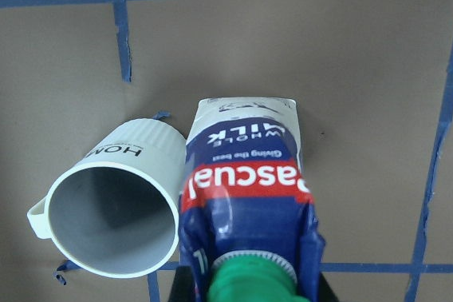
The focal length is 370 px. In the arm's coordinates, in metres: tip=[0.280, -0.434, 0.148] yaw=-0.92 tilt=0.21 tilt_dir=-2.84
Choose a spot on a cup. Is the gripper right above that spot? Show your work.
Cup: pixel (108, 212)
Where the gripper would land: (245, 286)
Error right in the picture ≈ -0.103 m
Error up in the picture ≈ -0.022 m, after correcting for the viewing angle (in raw pixels, the point is above the landing spot)
Picture right, in the arm's axes = (cos(yaw), sin(yaw)) = (cos(-0.92), sin(-0.92)) = (0.606, -0.796)
Picture up, in the arm's axes = (-sin(yaw), cos(yaw)) = (0.796, 0.606)
Move = error right · picture right + error up · picture up = -0.103 · (0.606, -0.796) + (-0.022) · (0.796, 0.606) = (-0.080, 0.069) m
Target = tip + move = (0.280, -0.434) + (-0.080, 0.069) = (0.200, -0.365) m
Length of the move = √((-0.080)² + 0.069²) = 0.106 m
Lined up (within 0.02 m)? 0.106 ≥ 0.02, so no
